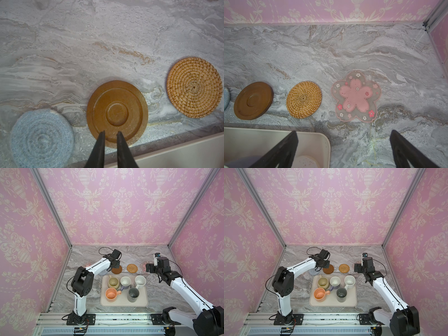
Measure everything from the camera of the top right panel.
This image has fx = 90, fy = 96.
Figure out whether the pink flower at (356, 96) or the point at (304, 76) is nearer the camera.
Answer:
The pink flower at (356, 96).
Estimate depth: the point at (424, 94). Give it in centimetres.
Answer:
26.3 cm.
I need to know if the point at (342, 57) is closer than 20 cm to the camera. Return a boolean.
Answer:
False
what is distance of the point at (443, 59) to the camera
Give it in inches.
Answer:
13.4 in.
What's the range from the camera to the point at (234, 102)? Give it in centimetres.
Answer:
31.4 cm.
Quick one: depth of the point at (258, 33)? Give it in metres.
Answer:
0.436 m.
